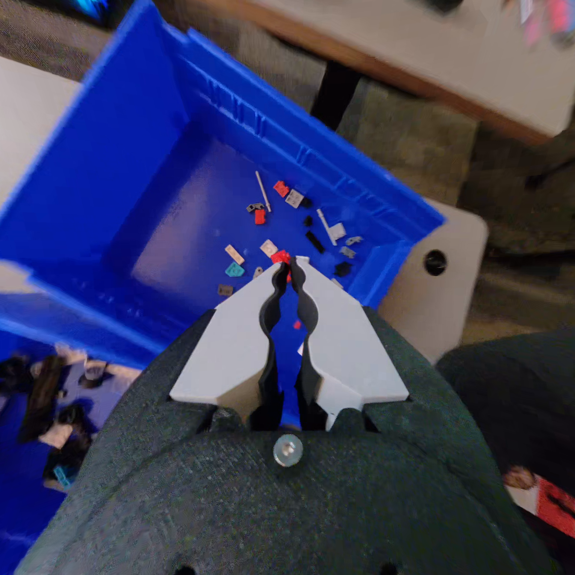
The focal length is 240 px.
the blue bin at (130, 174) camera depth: 23.5cm
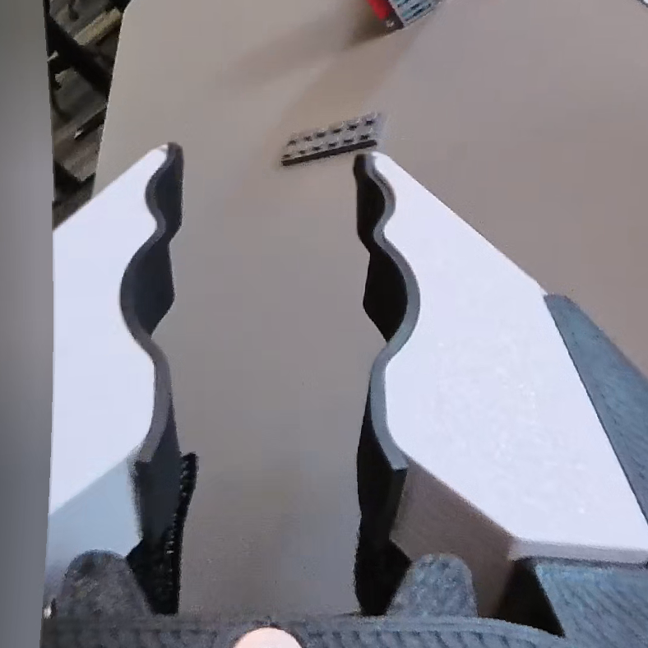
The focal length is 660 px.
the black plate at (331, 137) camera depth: 26.7cm
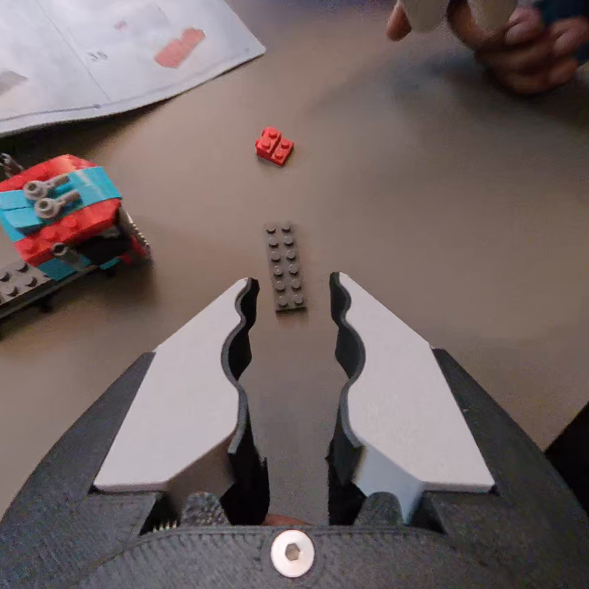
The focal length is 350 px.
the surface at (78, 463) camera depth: 6.4cm
